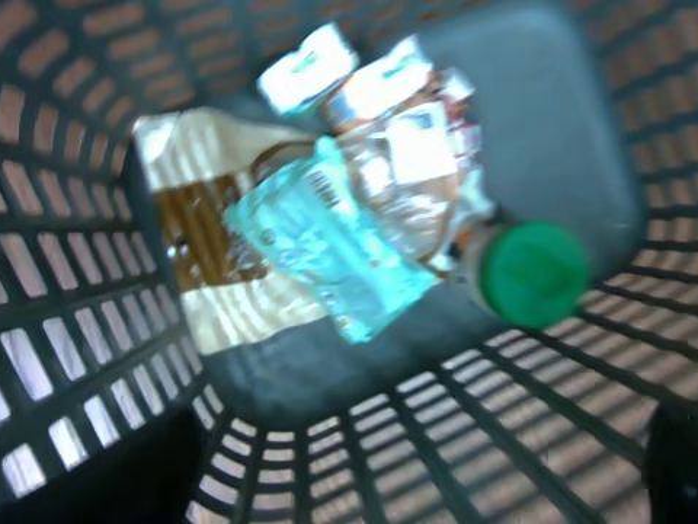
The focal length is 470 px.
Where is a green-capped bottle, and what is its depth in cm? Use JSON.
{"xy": [532, 272], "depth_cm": 28.7}
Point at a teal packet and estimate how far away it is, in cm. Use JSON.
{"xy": [330, 249], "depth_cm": 30.5}
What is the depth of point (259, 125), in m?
0.31
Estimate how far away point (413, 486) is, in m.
0.24
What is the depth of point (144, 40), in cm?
21.3
